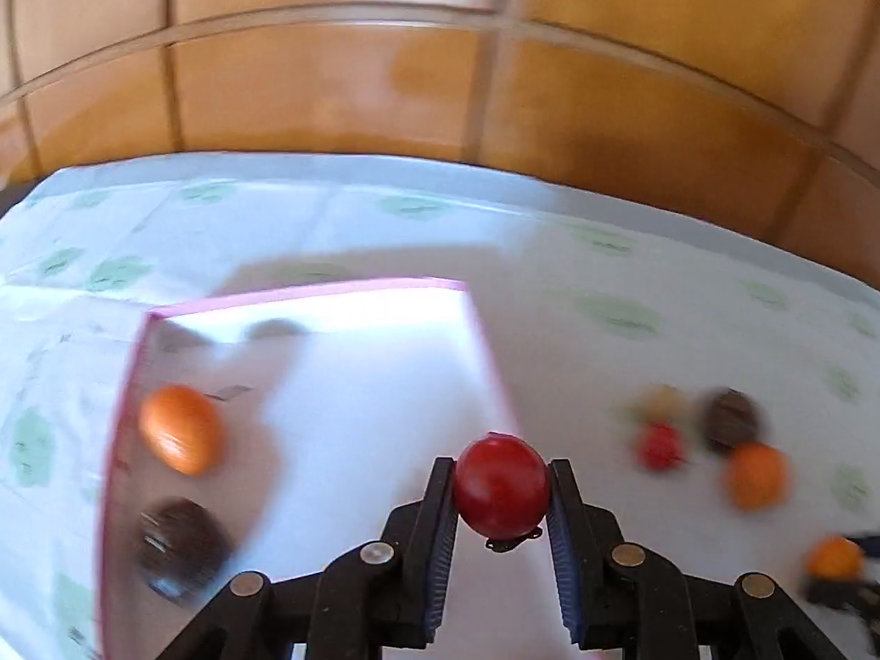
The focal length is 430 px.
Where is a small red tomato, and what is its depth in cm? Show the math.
Position in the image: (501, 483)
Edges: (501, 434), (501, 540)
Size in the image = 540 - 434 = 106 px
Actual size ≈ 2.6 cm
Depth = focal length * actual size / size in the image = 430 * 2.6 / 106 = 10.5 cm
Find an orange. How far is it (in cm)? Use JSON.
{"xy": [758, 480], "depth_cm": 19.6}
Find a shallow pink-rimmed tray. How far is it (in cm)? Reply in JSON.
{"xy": [348, 385], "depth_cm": 21.6}
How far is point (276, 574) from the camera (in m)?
0.147
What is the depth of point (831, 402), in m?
0.296
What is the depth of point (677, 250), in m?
0.383
